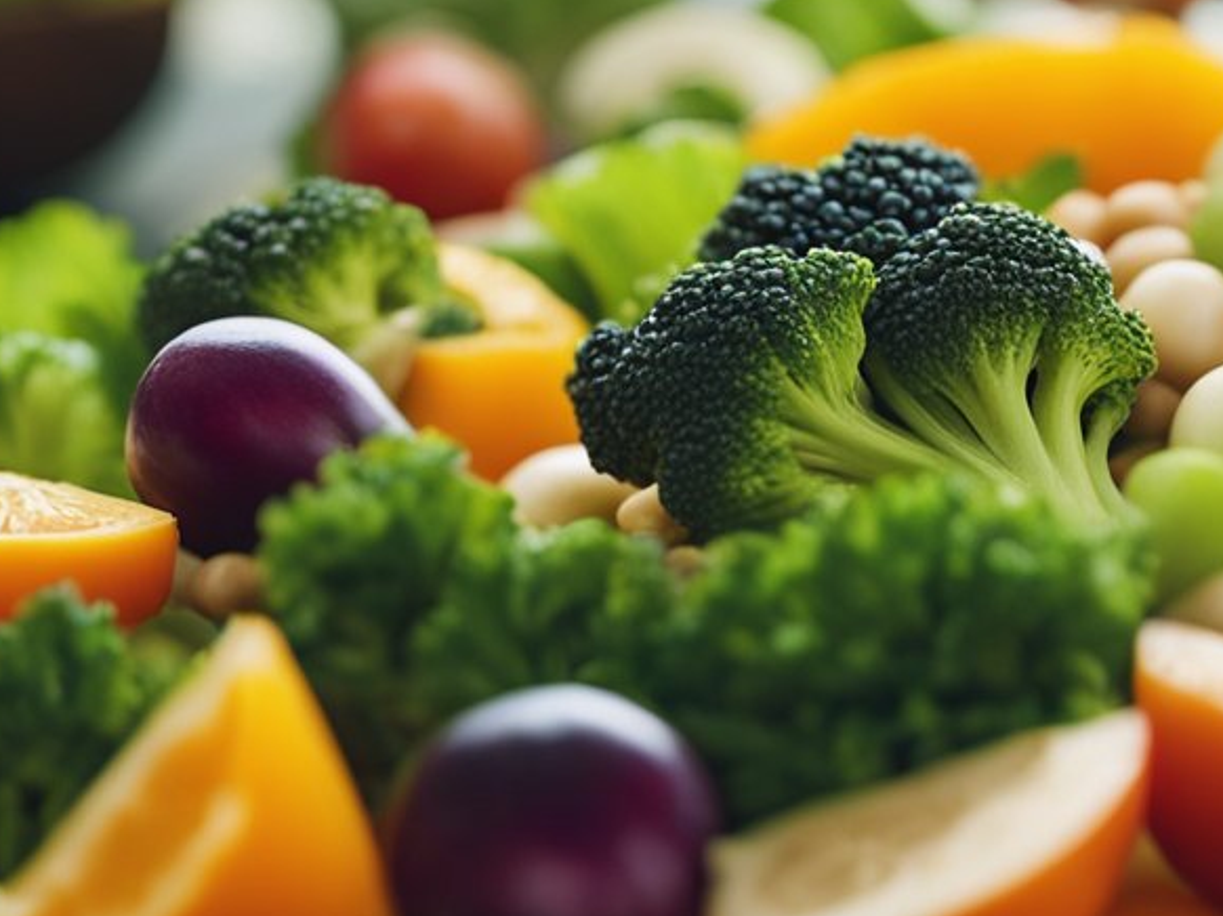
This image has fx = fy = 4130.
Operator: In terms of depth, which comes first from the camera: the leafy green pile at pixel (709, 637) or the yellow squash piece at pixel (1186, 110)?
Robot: the leafy green pile
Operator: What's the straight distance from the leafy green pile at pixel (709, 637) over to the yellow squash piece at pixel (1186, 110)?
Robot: 194 millimetres
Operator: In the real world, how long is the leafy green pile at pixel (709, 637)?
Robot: 99 millimetres
